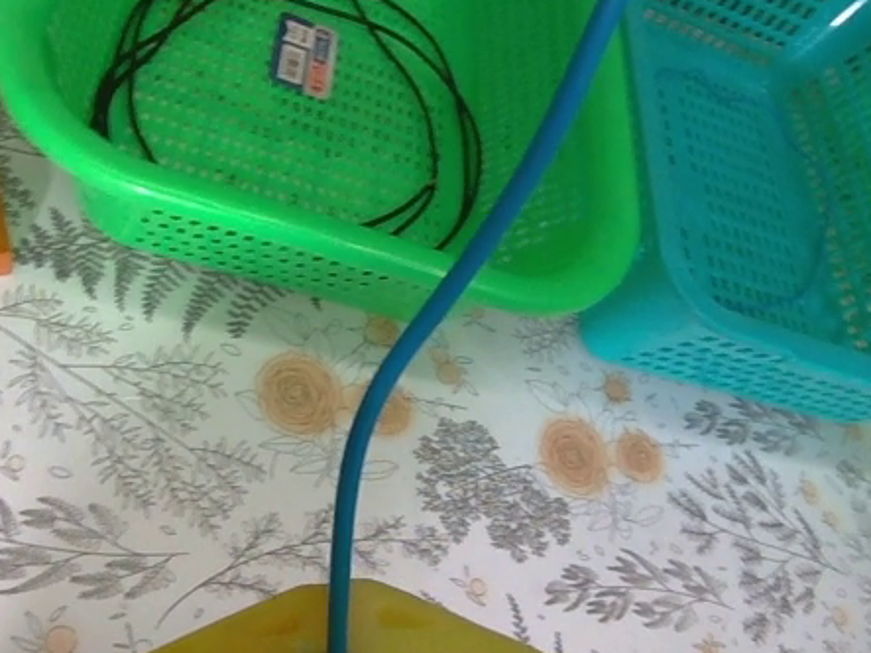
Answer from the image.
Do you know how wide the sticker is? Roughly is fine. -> about 34 mm
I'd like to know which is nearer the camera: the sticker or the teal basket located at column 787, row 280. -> the sticker
